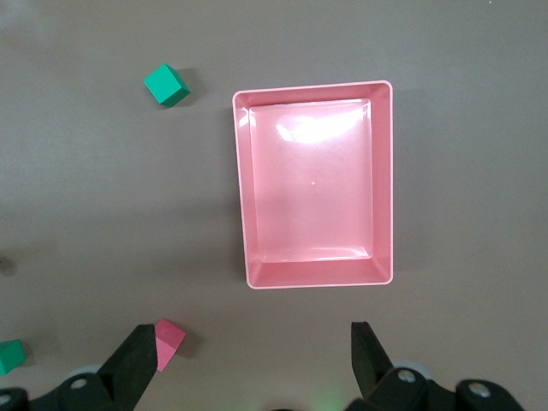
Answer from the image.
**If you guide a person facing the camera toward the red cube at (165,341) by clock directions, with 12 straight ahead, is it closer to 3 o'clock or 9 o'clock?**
3 o'clock

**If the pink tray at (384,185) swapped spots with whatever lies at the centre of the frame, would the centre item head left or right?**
Right

